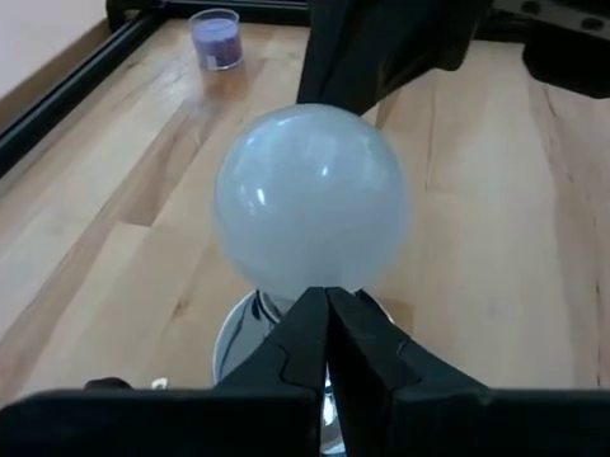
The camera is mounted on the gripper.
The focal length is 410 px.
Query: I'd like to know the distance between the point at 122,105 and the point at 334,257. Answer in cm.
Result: 34.8 centimetres
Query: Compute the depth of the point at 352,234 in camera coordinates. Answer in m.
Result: 0.122 metres
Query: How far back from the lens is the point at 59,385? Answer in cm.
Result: 21.4 centimetres
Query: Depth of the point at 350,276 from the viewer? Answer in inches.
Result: 5.1 inches
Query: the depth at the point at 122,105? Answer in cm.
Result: 38.9 centimetres
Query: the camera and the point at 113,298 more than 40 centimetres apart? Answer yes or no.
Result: no
